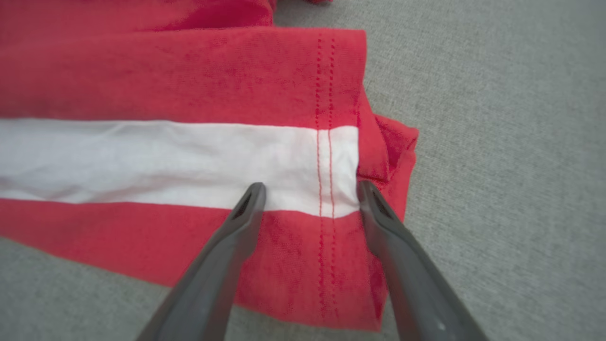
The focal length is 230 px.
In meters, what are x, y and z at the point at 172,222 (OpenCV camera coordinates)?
(-0.054, 0.022, 0.095)

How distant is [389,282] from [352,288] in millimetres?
21

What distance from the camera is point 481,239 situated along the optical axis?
99mm

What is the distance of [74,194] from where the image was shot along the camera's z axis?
90 millimetres

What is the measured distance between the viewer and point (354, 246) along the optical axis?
0.301 feet

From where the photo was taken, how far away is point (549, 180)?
0.362 ft

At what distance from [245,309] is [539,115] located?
17.9cm

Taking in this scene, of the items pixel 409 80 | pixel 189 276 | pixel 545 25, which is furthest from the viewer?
pixel 545 25

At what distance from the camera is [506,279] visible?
94mm

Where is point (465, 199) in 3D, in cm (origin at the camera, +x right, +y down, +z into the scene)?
(7.3, 1.3, 10.5)

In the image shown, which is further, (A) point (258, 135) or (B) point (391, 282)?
(A) point (258, 135)

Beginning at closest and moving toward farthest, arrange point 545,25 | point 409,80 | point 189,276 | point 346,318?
point 189,276, point 346,318, point 409,80, point 545,25

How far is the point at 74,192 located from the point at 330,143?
105 mm

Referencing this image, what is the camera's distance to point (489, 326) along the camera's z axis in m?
0.09

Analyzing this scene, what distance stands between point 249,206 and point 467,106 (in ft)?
0.41

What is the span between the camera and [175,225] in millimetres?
95

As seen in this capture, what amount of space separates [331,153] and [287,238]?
1.52 inches

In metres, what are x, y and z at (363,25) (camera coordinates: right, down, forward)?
(0.038, -0.091, 0.145)

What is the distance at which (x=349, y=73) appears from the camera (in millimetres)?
91

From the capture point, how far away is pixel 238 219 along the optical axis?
8.2 centimetres

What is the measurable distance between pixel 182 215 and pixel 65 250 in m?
0.05

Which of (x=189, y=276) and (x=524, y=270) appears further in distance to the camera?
(x=524, y=270)

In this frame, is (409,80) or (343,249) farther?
(409,80)
